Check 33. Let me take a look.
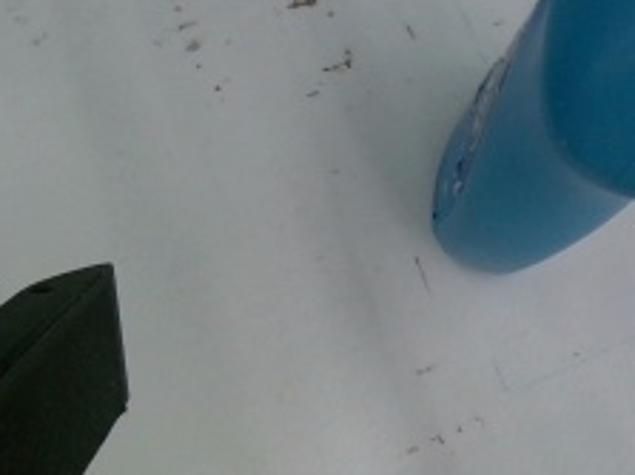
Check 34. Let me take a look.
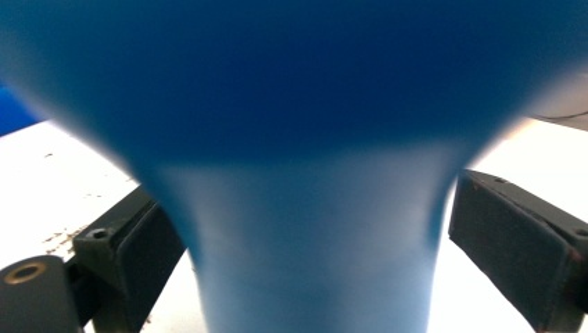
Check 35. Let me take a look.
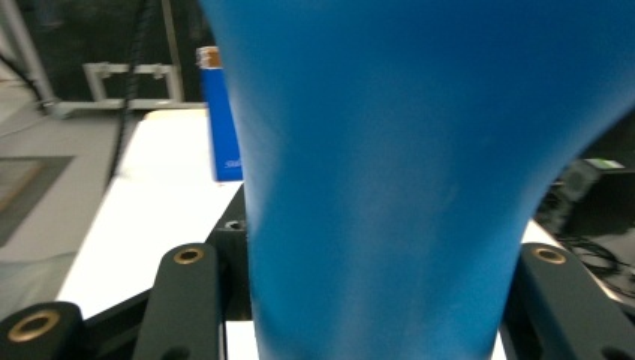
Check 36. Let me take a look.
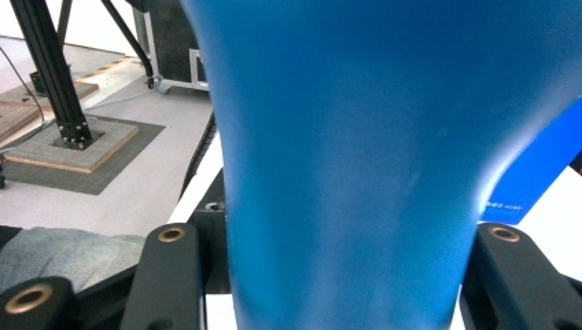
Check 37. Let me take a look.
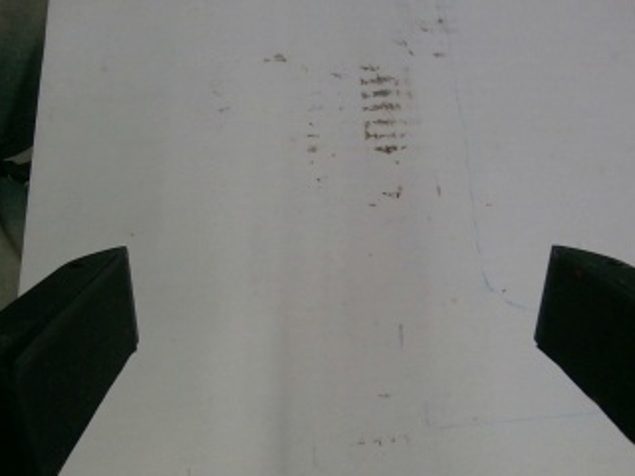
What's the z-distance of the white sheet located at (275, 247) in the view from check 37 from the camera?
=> 0.285 m
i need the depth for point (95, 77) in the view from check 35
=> 1.829 m
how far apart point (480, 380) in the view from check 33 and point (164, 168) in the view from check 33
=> 0.158 m
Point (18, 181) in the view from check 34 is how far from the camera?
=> 0.247 m
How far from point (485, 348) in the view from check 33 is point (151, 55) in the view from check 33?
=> 0.190 m
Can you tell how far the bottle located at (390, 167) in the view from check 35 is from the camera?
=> 0.045 m
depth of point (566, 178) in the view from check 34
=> 0.202 m
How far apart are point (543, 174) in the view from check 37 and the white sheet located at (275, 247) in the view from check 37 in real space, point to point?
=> 0.213 m
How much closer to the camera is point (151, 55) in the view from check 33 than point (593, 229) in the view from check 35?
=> 1.142 m
